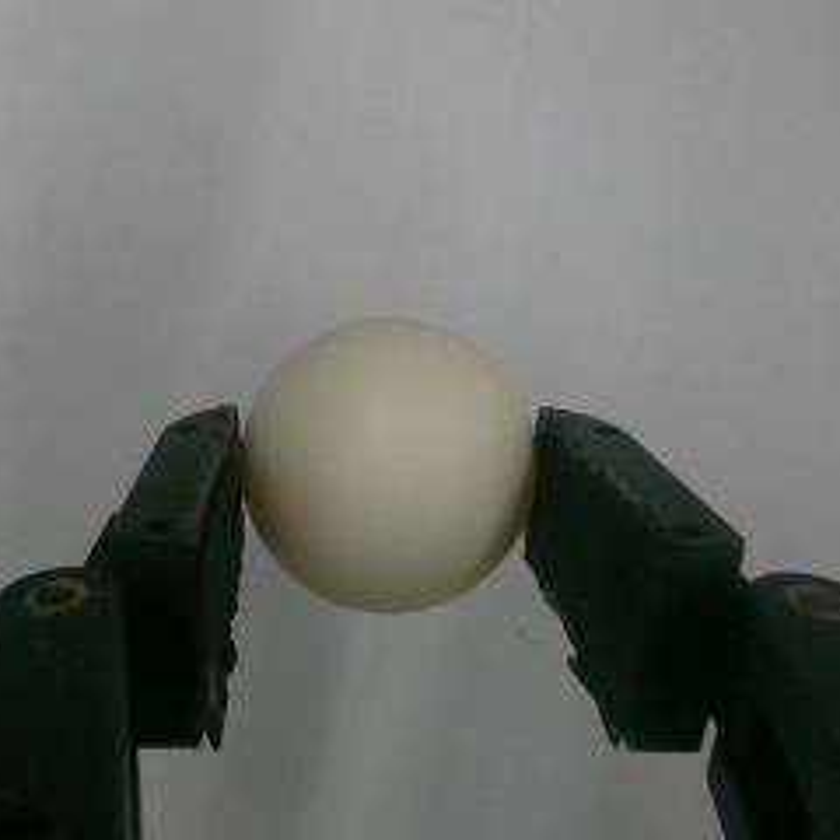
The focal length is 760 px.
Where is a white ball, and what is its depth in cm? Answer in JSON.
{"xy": [386, 428], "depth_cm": 8.5}
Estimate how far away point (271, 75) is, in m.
0.198
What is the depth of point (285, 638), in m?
0.183
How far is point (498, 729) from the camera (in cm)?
17.4
